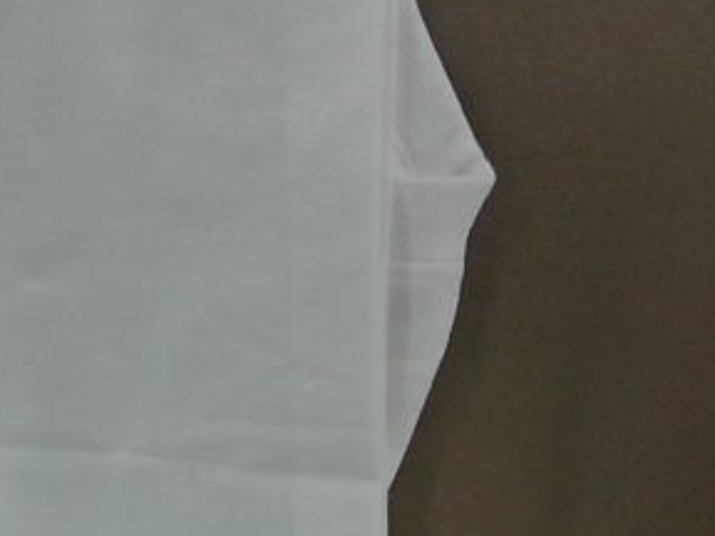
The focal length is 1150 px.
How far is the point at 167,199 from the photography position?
0.891 ft

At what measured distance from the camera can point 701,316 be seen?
0.906 feet

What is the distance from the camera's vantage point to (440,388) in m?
0.274

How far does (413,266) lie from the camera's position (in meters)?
0.272

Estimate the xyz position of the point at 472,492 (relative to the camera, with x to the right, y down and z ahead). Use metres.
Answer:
(0.027, 0.053, 0.273)

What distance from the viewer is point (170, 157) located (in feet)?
0.893

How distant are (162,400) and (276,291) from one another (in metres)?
0.037

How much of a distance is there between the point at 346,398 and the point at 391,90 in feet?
0.243

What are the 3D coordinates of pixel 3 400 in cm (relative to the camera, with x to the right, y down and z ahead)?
(-8.4, 3.2, 26.9)

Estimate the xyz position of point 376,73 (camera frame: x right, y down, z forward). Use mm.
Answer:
(4, -47, 275)

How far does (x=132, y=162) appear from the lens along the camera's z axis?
0.892ft

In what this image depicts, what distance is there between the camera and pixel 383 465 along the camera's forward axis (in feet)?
0.891

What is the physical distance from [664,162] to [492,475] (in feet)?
0.276

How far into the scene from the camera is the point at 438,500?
272 millimetres

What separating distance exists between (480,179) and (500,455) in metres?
0.065

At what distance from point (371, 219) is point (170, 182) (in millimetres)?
49

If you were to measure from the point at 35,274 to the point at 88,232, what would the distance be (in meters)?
0.016

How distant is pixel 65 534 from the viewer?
0.877 ft
